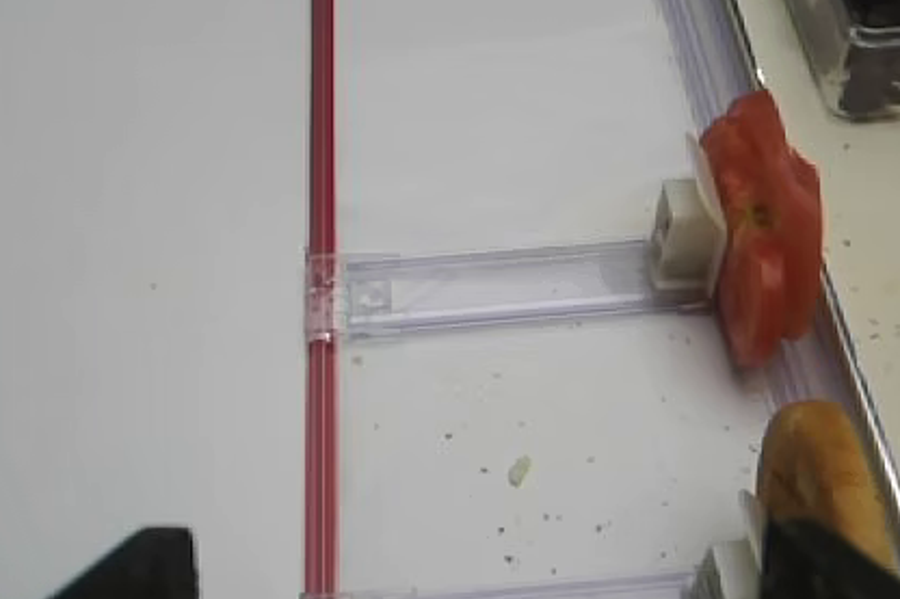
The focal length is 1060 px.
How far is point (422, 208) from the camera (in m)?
0.433
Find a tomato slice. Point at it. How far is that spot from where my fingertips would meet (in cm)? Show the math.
Where the fingertips would meet: pixel (480, 595), depth ≈ 12.1 cm
Tomato slice: pixel (751, 282), depth ≈ 35.0 cm
Ahead = object depth - fingertip depth = 35.0 - 12.1 = 22.9 cm
Right of the fingertips ≈ 9.1 cm
Down from the fingertips ≈ -5.1 cm
Straight-line distance = √(ahead² + right² + down²) = √(22.9² + 9.1² + (-5.1)²) = 25.2 cm
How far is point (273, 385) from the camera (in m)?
0.387
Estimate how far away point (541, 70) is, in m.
0.477
